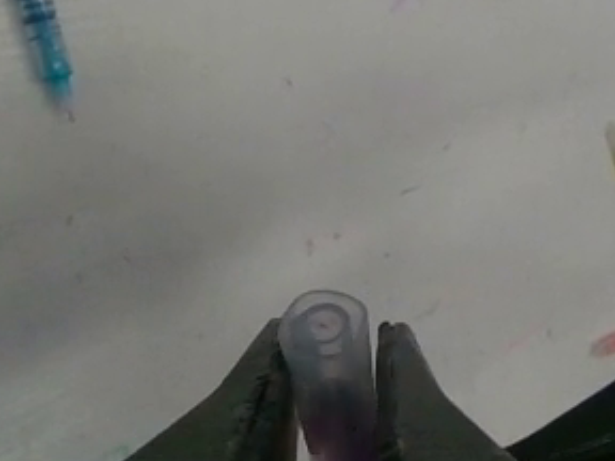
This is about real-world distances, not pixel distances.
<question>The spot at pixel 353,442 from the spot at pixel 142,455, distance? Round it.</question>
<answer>It comes to 5 centimeters.</answer>
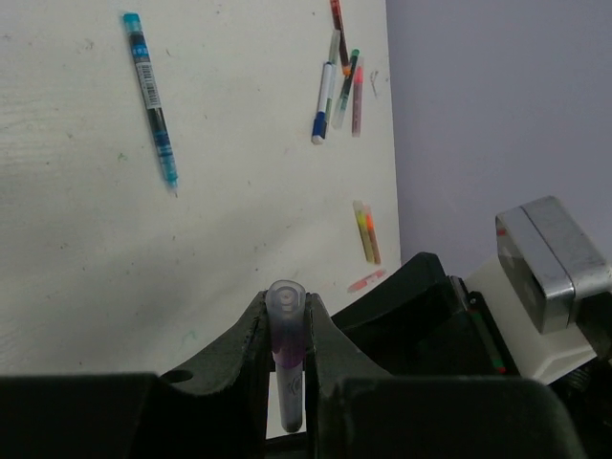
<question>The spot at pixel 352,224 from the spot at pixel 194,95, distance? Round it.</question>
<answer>It comes to 33 centimeters.</answer>
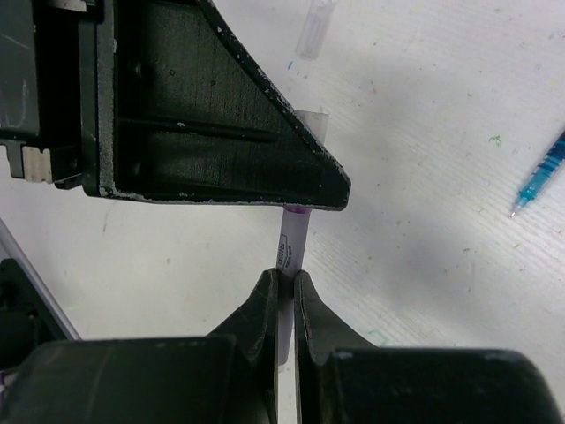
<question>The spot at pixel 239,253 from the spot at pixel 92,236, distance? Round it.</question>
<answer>It comes to 19 centimeters.</answer>
